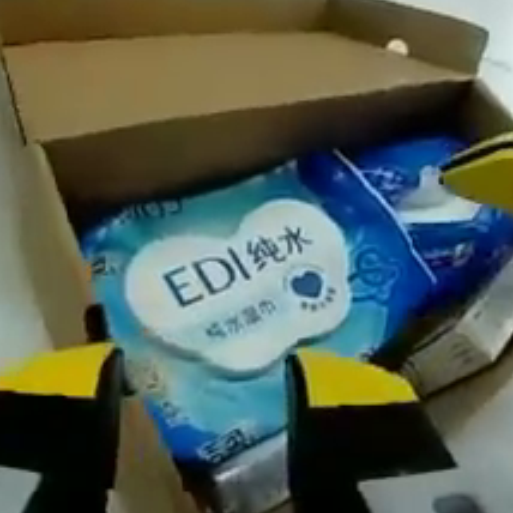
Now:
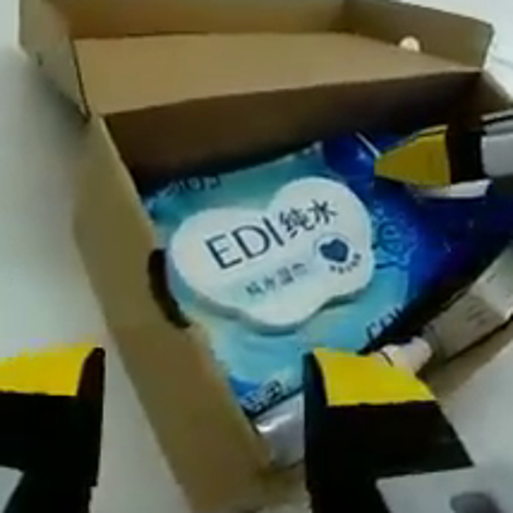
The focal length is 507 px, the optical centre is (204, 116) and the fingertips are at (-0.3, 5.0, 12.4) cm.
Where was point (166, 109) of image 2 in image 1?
[113, 132]
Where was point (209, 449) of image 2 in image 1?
[159, 510]
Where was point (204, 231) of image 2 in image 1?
[162, 263]
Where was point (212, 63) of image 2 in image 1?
[174, 73]
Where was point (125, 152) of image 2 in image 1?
[68, 179]
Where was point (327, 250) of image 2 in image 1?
[298, 284]
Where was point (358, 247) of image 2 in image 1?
[334, 279]
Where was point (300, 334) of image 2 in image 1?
[265, 378]
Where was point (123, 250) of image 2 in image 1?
[64, 291]
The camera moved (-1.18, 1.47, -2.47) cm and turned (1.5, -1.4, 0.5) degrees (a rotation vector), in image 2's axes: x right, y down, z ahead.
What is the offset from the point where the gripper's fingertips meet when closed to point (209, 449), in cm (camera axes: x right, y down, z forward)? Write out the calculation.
Match in image 1: (159, 510)
Lens distortion: too large to triangulate
Estimated depth ≈ 14.6 cm
Right of the camera ≈ 0.2 cm
Down from the camera ≈ 11.4 cm
Offset = (right, down, depth) - fingertips = (0.2, 11.4, 14.6) - (-0.3, 5.0, 12.4) = (0.5, 6.4, 2.2) cm
If I closed now, would that point be between the fingertips? no
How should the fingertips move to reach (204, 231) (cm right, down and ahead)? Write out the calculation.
Match in image 1: (162, 263)
Lens distortion: small
With the camera's turn undone = (162, 263) rotated by (-1.5, 1.4, -0.5) degrees = (176, 278)
Parallax in y = 278 - 231 = 47 px
Pixels from centre = 278 - 116 = 162 px
Depth = (focal length · move down - pixels from centre · move ahead) / parallax = (507 · 1.47 - 162 · (-2.47)) / 47 = (745.29 - (-400.14)) / 47 = 1145.43 / 47 = 24.4 cm
Right of the camera = (x - centre x) · depth / focal length = (204 - 204) · 24.4 / 507 = 0.0 cm
Down from the camera = (y - centre y) · depth / focal length = (231 - 116) · 24.4 / 507 = 5.5 cm
Offset = (right, down, depth) - fingertips = (0.0, 5.5, 24.4) - (-0.3, 5.0, 12.4) = (0.3, 0.5, 12.0) cm
If I closed now, would that point be between the fingertips? no
